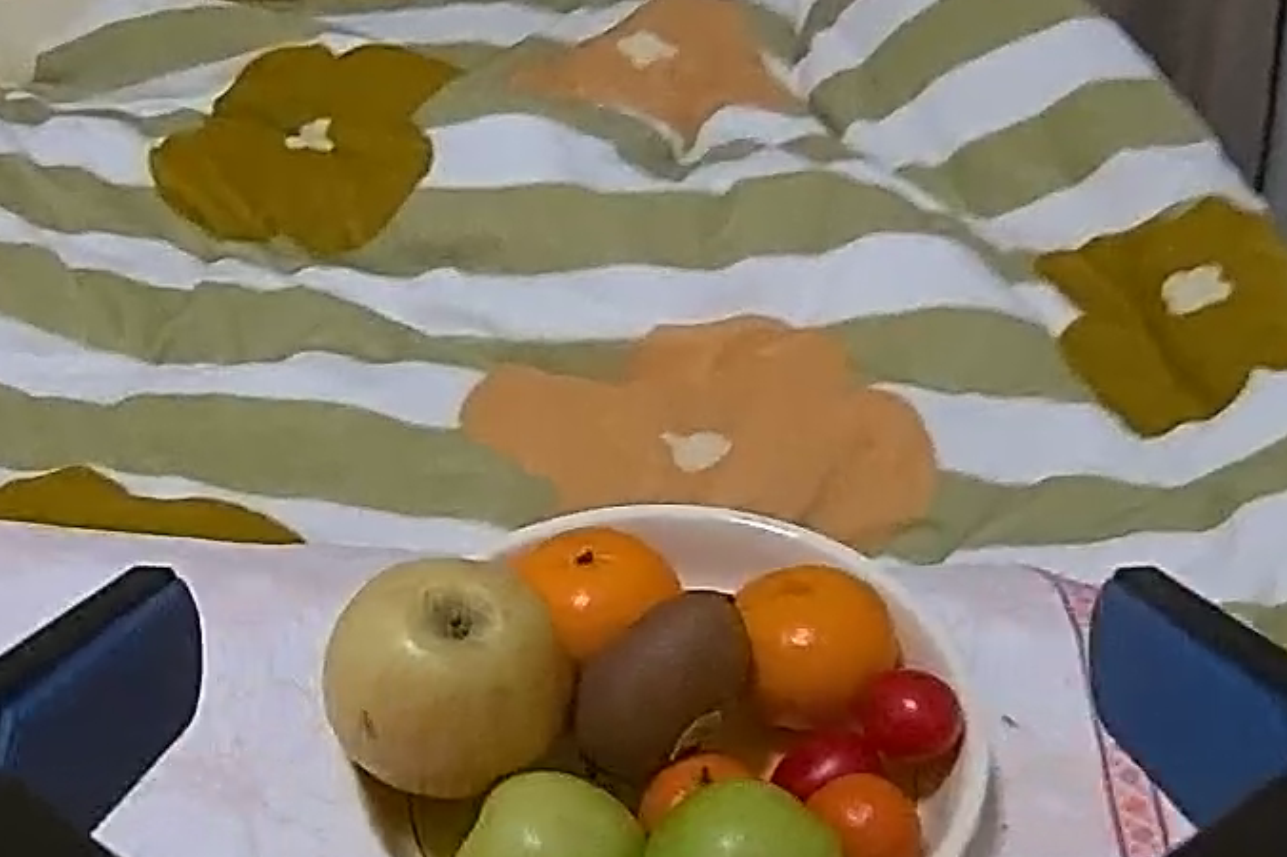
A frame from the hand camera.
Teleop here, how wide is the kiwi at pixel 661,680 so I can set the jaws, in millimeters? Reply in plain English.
To grasp the kiwi at pixel 661,680, the gripper must open about 34 millimeters.
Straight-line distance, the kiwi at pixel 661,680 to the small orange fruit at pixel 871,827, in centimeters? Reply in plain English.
The small orange fruit at pixel 871,827 lies at a distance from the kiwi at pixel 661,680 of about 7.5 centimeters.
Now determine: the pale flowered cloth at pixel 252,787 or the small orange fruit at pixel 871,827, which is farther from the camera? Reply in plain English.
Between the pale flowered cloth at pixel 252,787 and the small orange fruit at pixel 871,827, the more distant from the lens is the pale flowered cloth.
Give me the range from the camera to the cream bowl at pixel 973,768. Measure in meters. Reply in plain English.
The camera is separated from the cream bowl at pixel 973,768 by 0.399 meters.
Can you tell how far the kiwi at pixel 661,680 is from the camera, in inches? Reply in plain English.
The range from the camera to the kiwi at pixel 661,680 is 15.7 inches.
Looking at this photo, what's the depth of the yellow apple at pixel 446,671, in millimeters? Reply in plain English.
Measured from the camera, the yellow apple at pixel 446,671 is 377 millimeters away.
